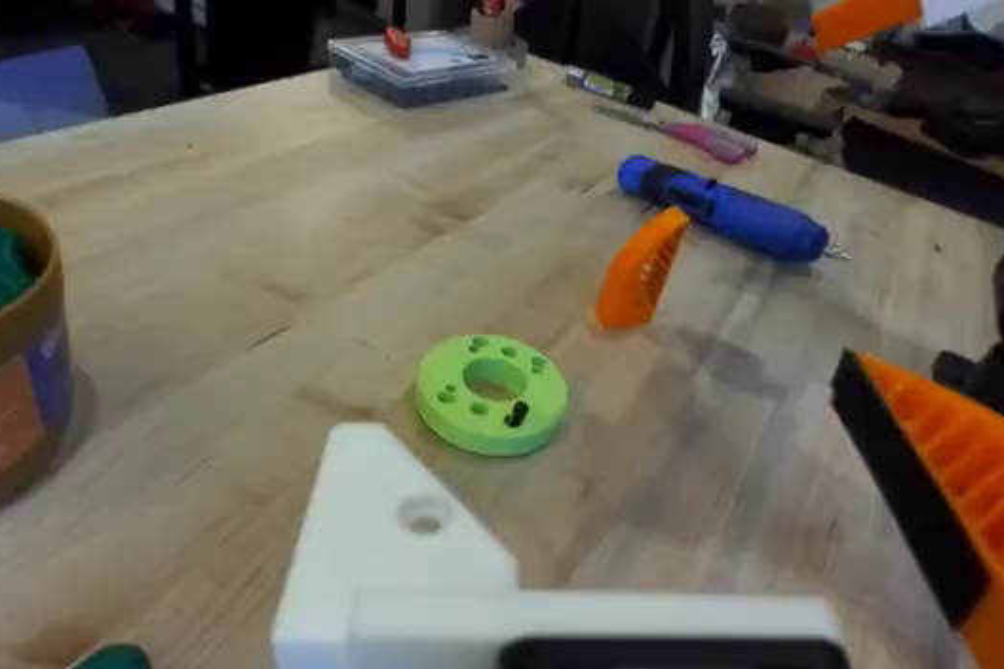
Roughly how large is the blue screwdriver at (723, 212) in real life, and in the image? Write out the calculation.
Real size ≈ 24.1 cm
Edge pixels: (618, 175), (851, 257)
Apparent size = √((851 − 618)² + (257 − 175)²) = 247 px
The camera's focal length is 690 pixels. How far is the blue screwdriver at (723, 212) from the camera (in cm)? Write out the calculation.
Distance = focal length × real size ÷ apparent size = 690 × 24.1 ÷ 247 = 67.3 cm
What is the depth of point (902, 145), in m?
1.623
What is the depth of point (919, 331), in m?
0.586
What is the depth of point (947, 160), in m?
1.601
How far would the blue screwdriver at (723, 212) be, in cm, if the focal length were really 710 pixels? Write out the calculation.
Distance = focal length × real size ÷ apparent size = 710 × 24.1 ÷ 247 = 69.3 cm
